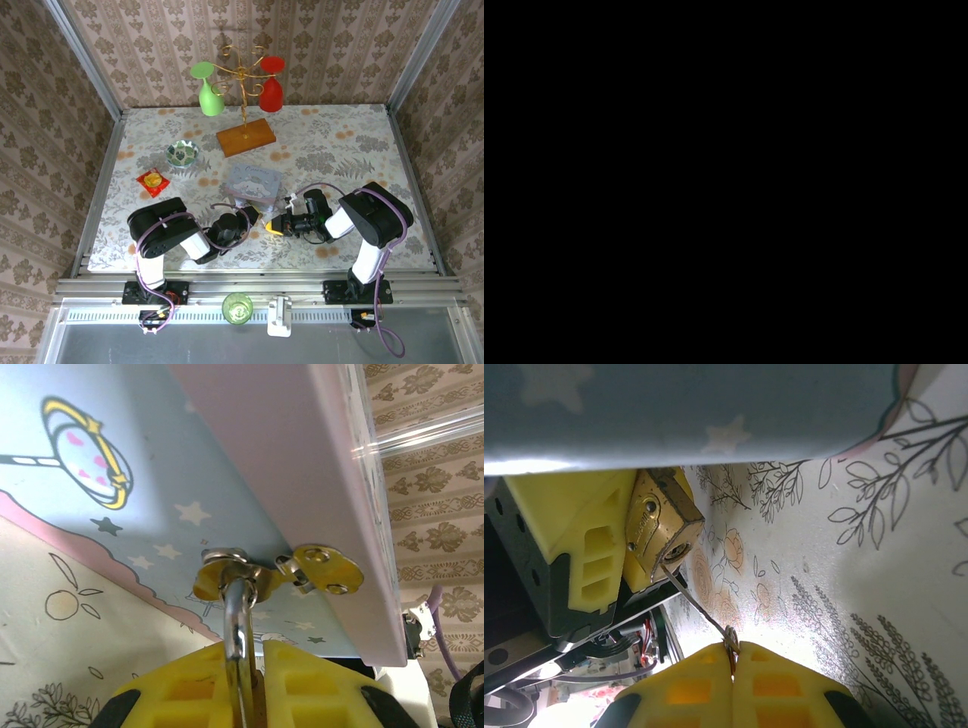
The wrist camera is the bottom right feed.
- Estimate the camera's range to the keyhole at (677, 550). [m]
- Around 0.090 metres.
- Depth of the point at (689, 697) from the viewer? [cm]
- Around 7.1 centimetres.
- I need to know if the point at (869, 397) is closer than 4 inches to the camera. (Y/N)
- Y.
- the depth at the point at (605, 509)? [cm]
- Around 8.4 centimetres.
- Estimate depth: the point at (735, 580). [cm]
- Around 12.2 centimetres.
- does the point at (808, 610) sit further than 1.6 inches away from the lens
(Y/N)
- Y.
